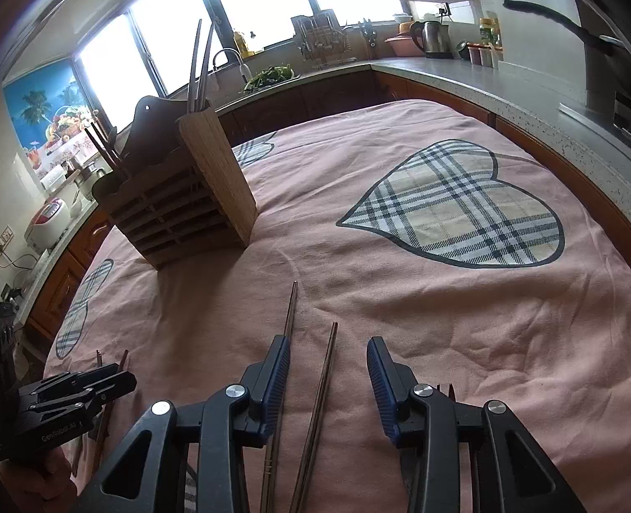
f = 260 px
Could you estimate how far the spot at pixel (404, 439) is from the camera? [cm] Number only.
6.1
Could you estimate how far the spot at pixel (330, 486) is from the camera? [cm] Number only.
8.7
Could you estimate how far the spot at pixel (327, 71) is from the camera? [cm] Number only.
99.1
Could you estimate how far the spot at pixel (361, 219) is from the camera? [cm] Number only.
22.0
Could you estimate how far the spot at pixel (451, 111) is from the camera? [cm] Number only.
35.0
Could you estimate how far the spot at pixel (315, 129) is from the camera? [cm] Number only.
44.0
What's the depth to the spot at pixel (364, 216)? [cm] Number only.
22.0
